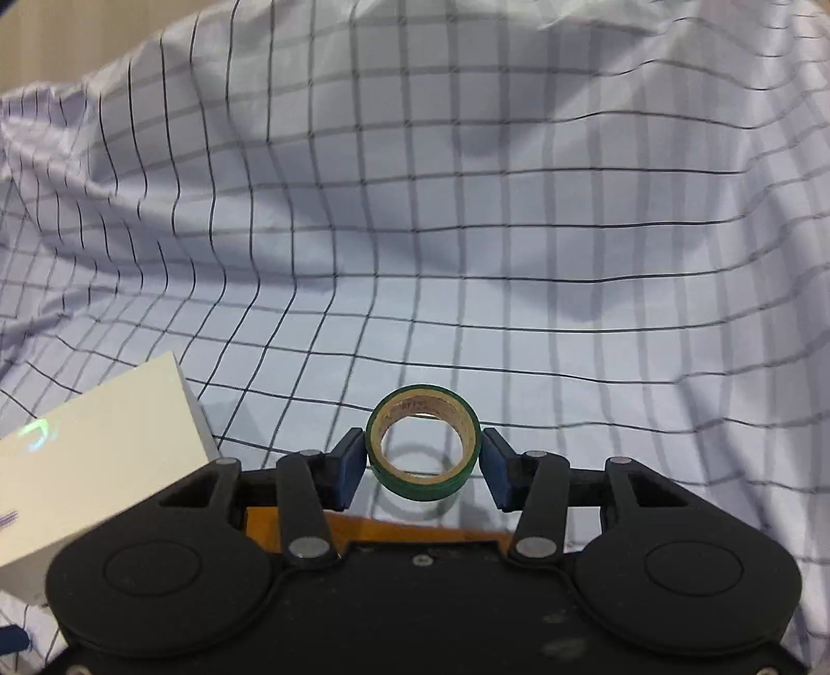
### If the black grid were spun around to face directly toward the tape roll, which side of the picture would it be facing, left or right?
Left.

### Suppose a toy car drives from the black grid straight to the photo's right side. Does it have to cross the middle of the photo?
No.

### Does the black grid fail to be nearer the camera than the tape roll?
Yes.

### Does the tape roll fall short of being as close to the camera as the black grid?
No.

